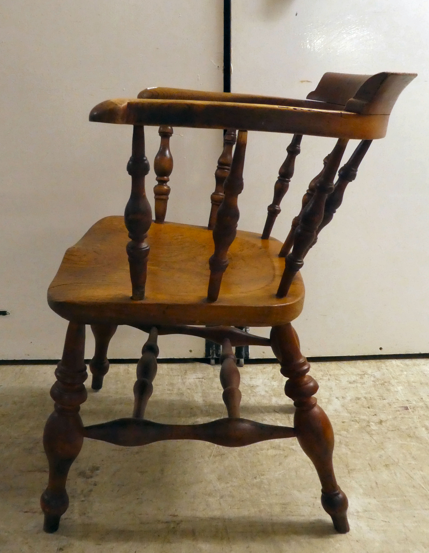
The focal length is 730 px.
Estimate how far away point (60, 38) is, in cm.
164.2
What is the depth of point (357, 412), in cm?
170.4
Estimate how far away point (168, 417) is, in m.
1.664
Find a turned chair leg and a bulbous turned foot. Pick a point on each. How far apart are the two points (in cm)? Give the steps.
Turned chair leg: pixel (310, 421), depth ≈ 128.9 cm
Bulbous turned foot: pixel (337, 510), depth ≈ 132.3 cm
Offset across the image ≈ 17.6 cm
Depth offset = 132.3 - 128.9 = 3.4 cm
Straight-line distance = √(offset across the image² + depth offset²) = √(17.6² + 3.4²) = 17.9 cm
